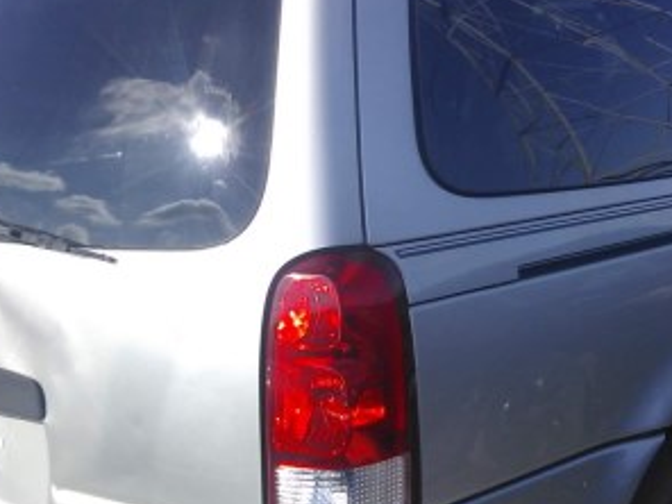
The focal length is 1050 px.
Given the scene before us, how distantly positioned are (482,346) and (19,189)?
2.86 ft

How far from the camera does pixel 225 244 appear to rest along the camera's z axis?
1.64 m

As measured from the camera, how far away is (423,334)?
1619 mm

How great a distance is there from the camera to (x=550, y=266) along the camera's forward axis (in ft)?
5.96

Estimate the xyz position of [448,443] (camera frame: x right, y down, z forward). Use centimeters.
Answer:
(18, 30, 165)

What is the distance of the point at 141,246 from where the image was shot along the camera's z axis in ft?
5.64

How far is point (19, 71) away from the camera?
6.68ft

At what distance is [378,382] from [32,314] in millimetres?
631

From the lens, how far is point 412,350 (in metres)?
1.61

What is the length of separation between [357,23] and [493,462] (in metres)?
0.75

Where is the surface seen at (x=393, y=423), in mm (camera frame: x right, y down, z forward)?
(90, 262, 1594)

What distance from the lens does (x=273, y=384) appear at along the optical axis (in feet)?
5.21

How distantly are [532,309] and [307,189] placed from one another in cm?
46

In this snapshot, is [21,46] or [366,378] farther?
[21,46]

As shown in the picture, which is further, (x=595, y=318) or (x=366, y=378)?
(x=595, y=318)

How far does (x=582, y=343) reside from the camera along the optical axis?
1840 mm

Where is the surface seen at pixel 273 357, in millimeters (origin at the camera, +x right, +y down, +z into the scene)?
(-92, 159, 1587)

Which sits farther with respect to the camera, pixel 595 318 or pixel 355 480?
pixel 595 318

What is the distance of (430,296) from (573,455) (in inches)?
17.9

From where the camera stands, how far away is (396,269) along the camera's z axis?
5.31 feet

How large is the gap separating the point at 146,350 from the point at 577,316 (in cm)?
74
